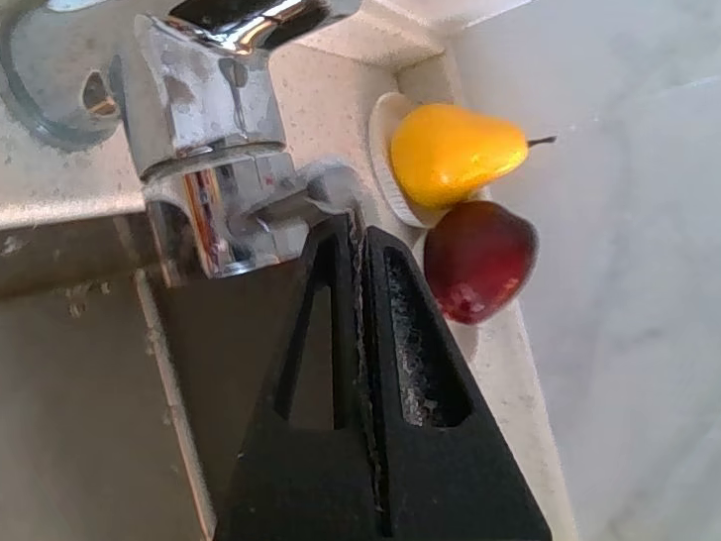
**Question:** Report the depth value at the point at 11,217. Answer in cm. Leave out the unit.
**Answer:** 19.3

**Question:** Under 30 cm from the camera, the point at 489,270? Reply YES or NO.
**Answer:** NO

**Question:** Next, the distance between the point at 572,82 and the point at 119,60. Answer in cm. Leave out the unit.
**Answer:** 38.8

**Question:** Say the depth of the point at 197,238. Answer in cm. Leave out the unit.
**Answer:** 17.6

